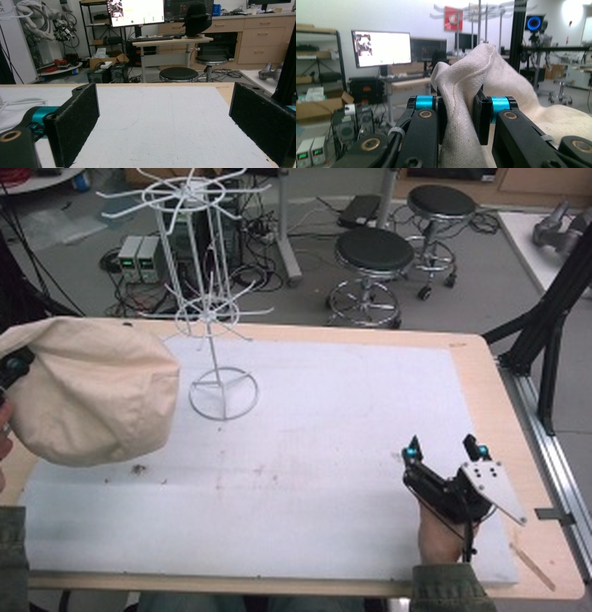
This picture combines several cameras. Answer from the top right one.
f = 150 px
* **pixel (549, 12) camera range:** 4.7 meters.
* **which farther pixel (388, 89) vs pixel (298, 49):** Pixel (298, 49).
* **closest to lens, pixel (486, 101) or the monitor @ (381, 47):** Pixel (486, 101).
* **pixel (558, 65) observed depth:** 4.2 meters.
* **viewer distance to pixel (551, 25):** 4.8 meters.
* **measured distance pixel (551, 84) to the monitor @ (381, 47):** 4.5 meters.
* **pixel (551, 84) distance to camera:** 4.2 meters.
